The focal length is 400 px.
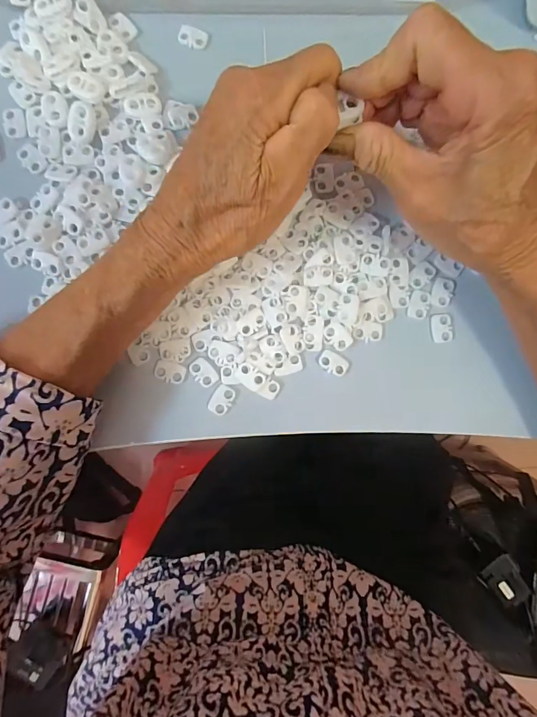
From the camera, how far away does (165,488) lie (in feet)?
2.42

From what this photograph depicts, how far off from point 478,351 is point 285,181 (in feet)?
0.54

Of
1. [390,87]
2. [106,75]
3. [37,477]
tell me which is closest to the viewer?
[390,87]

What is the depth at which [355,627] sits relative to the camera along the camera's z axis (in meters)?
0.32

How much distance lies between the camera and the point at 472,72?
15.5cm

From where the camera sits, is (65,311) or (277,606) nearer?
(65,311)

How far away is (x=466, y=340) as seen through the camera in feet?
0.84

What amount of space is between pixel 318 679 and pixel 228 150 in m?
0.30

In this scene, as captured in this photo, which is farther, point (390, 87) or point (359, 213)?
point (359, 213)

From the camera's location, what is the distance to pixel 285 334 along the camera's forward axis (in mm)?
246

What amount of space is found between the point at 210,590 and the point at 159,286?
0.25m

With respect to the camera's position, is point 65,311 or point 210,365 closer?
point 65,311

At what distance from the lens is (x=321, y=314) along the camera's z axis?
0.823 ft

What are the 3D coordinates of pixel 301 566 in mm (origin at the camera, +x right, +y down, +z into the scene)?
(27, 171, 332)

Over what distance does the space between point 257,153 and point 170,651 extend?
0.32m

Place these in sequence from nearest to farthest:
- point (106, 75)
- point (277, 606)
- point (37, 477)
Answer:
point (37, 477), point (106, 75), point (277, 606)

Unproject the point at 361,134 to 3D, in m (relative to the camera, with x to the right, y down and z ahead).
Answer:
(0.043, -0.104, 0.188)

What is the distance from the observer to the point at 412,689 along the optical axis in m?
0.25

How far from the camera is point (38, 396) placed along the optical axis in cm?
18.9

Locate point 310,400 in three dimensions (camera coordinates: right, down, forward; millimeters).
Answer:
(26, 26, 253)

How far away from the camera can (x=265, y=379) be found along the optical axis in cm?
24.8

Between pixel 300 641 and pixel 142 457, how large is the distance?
0.78 meters
